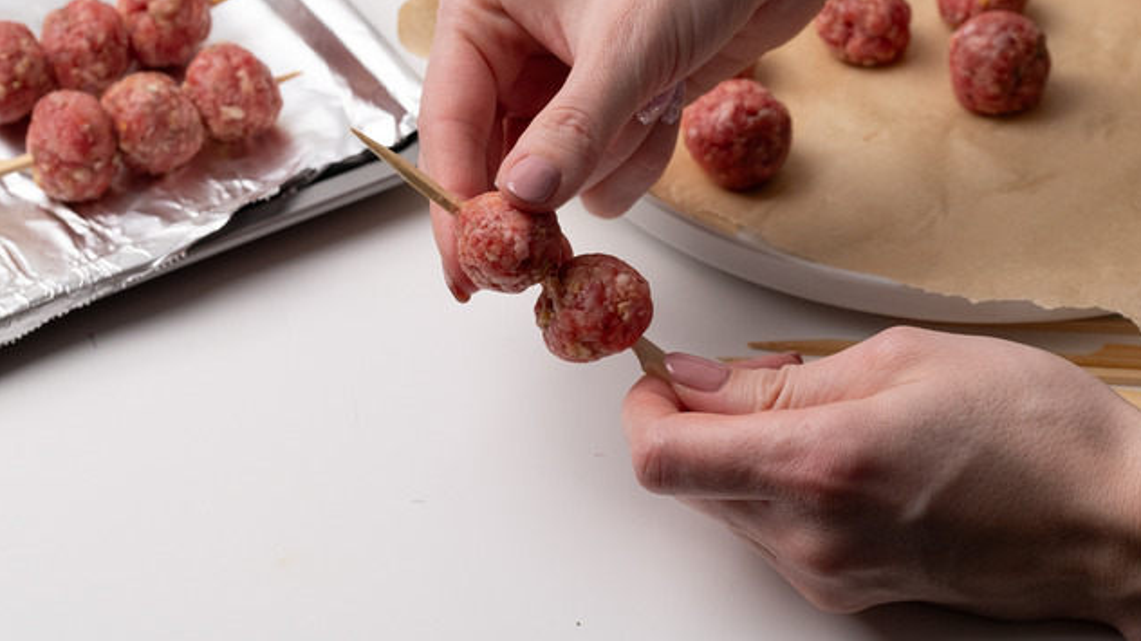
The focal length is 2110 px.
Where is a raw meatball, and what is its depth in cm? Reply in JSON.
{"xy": [593, 307], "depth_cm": 56.8}
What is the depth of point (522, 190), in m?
0.549
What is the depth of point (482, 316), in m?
0.663
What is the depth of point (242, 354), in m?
0.652
